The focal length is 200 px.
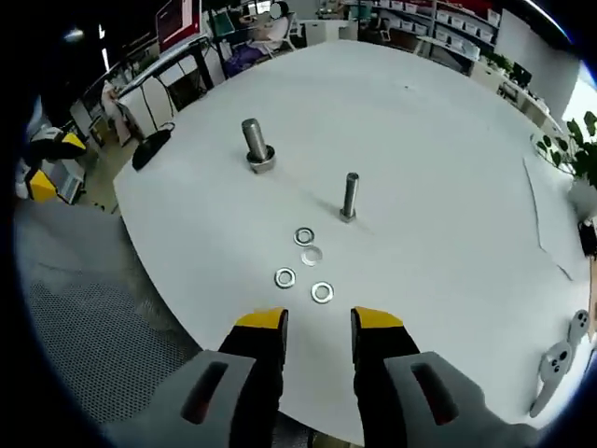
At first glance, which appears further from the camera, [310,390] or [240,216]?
[240,216]

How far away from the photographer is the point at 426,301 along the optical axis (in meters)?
0.148

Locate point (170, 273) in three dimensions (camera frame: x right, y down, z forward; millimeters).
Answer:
(-161, 58, 179)

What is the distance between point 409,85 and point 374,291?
1.590ft

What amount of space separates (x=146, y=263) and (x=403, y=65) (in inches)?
32.32

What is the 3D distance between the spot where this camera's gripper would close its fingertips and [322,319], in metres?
0.035

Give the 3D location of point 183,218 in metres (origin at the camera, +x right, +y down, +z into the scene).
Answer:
(-0.161, -0.006, 0.212)

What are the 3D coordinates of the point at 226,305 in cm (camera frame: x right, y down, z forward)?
(-7.9, 7.7, 16.1)

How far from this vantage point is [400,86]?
0.346 meters

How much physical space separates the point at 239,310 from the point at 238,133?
0.863ft

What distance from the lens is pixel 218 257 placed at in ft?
0.605

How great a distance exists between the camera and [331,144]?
0.811 ft

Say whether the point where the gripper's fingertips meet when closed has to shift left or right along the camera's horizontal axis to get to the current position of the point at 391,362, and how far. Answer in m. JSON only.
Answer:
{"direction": "right", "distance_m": 0.017}

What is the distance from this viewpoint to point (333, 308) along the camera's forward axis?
0.155 metres

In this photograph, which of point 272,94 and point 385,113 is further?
point 272,94

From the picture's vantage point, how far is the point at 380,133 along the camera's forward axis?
0.254m

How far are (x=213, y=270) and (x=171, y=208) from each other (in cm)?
12.3

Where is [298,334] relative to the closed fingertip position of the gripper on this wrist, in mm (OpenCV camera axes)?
(-22, 38, 19)

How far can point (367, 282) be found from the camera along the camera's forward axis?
0.163 metres

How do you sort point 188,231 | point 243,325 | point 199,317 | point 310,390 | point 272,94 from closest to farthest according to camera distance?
point 243,325
point 310,390
point 199,317
point 188,231
point 272,94

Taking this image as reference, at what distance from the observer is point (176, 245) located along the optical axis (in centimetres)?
19.5

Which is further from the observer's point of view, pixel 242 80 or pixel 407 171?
pixel 242 80

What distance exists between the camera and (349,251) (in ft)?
0.583

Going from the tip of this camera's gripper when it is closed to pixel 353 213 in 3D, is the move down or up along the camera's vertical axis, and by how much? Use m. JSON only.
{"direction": "up", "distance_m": 0.065}

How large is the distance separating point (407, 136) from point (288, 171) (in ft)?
0.607

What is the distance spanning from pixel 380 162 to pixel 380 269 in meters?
0.133

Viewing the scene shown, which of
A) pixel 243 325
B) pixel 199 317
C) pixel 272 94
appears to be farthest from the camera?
pixel 272 94
